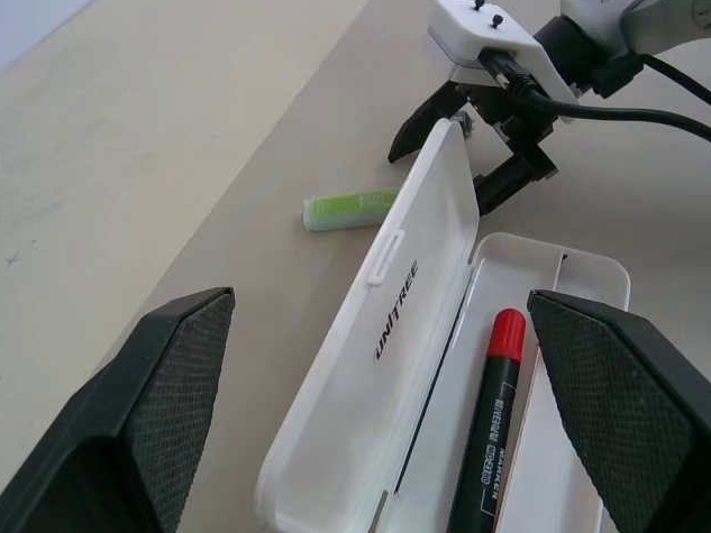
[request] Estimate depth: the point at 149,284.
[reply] Close to 273 millimeters.
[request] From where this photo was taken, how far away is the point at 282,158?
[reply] Roughly 316 millimeters.
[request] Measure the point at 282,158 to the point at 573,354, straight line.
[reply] About 267 millimeters, straight-line.
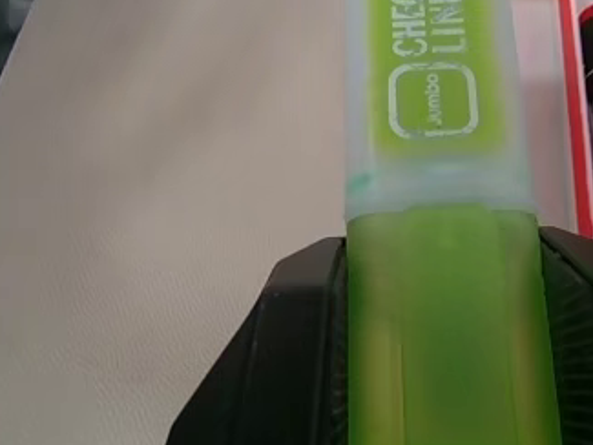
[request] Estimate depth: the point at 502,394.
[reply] Close to 80 millimeters.
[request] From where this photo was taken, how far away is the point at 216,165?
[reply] Roughly 161 millimeters.
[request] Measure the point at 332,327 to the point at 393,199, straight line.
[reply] About 24 millimeters, straight-line.
